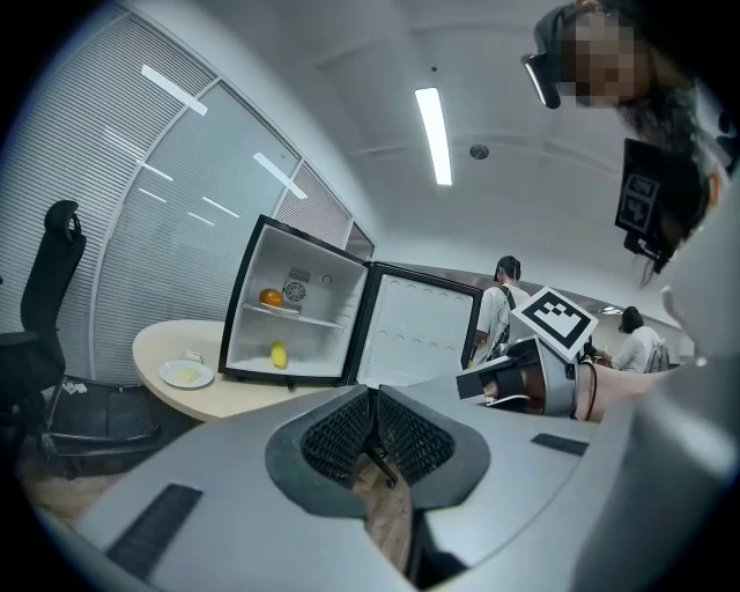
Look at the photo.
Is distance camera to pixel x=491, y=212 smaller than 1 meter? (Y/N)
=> N
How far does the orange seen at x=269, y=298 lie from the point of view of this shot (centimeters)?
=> 48.7
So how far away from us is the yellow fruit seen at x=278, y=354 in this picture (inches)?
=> 19.8
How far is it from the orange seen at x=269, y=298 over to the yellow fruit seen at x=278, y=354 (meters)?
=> 0.179
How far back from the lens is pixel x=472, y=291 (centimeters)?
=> 55.2
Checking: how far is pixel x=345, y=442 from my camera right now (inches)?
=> 3.1
